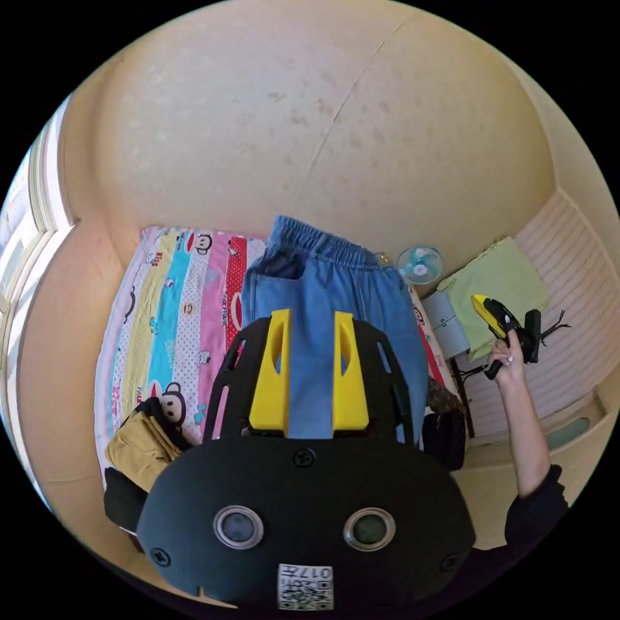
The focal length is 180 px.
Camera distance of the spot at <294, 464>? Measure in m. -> 0.044 metres
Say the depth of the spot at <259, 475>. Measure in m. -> 0.040 metres
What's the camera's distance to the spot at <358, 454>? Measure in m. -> 0.046 metres
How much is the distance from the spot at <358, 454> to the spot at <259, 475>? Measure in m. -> 0.031 metres
